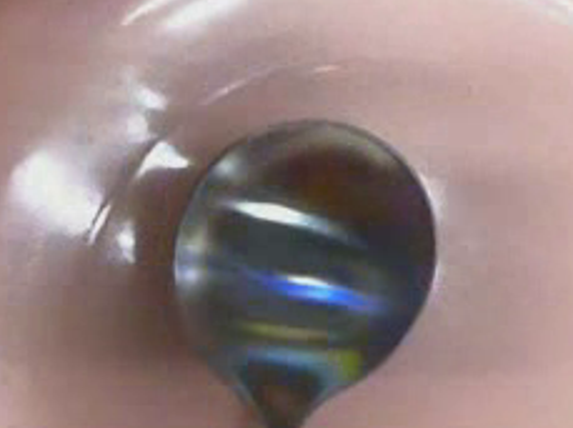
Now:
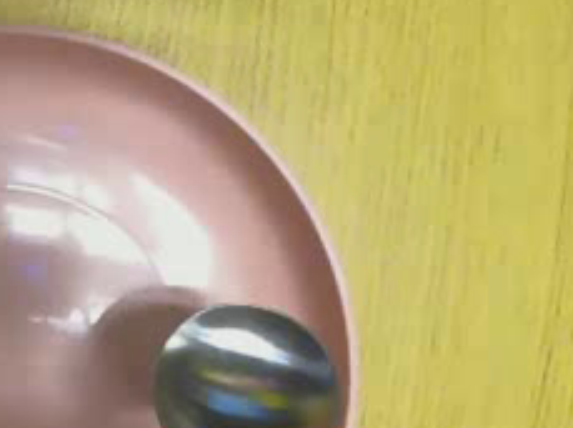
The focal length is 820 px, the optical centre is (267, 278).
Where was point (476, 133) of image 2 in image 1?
out of view
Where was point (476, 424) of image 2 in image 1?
out of view
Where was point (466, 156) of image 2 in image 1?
out of view
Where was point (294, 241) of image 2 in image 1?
out of view
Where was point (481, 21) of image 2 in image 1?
out of view
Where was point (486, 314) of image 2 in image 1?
out of view
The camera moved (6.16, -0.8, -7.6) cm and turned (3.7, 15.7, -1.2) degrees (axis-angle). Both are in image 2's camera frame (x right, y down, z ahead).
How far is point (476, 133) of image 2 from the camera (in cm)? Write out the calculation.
Match in image 1: out of view, so can't triangulate
Estimated depth ≈ 29.5 cm
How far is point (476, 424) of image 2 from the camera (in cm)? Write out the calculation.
Match in image 1: out of view, so can't triangulate
Estimated depth ≈ 29.4 cm
